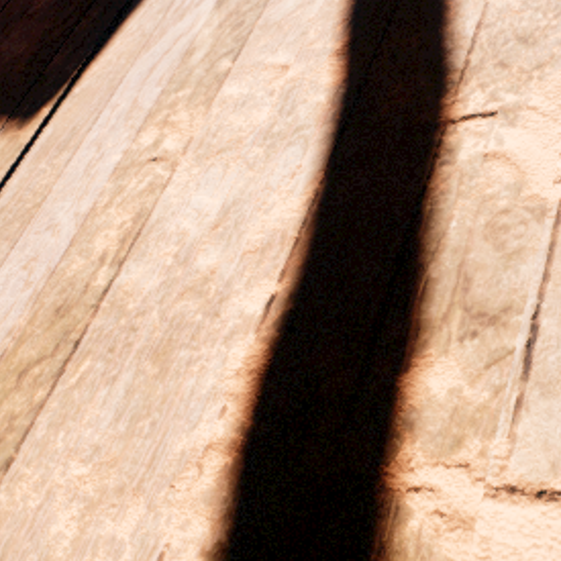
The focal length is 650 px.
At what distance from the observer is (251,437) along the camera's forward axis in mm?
1109

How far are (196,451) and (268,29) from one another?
1175mm

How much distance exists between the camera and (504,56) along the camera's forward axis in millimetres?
1236

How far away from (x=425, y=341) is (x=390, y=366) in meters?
0.07

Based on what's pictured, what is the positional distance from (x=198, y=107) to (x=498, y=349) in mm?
1153

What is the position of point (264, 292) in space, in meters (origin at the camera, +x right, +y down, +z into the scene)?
(-0.02, 0.02, 1.27)

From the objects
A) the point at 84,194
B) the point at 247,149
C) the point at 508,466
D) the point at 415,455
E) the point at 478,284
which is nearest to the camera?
the point at 508,466

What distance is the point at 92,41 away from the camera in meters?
2.44

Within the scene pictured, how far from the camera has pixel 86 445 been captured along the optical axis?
1.33m

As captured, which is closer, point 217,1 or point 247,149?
point 247,149

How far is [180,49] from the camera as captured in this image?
2.05 m

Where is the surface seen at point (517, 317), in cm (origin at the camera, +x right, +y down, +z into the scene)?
(36, 6, 93)

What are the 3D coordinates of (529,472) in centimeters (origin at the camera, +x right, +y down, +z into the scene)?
(32, 25, 81)

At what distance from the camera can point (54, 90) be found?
2384 millimetres

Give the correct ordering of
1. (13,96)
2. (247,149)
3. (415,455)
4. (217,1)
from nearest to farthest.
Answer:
1. (415,455)
2. (247,149)
3. (217,1)
4. (13,96)

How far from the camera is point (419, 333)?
1.02 meters

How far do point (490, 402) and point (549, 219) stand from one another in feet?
1.03

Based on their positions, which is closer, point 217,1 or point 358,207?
point 358,207

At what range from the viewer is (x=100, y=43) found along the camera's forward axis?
242 centimetres

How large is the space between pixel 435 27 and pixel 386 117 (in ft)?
0.87

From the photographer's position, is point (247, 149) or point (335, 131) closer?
point (335, 131)

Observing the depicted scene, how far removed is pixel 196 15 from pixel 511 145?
1349 millimetres

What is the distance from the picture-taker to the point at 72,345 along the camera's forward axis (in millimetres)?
1522
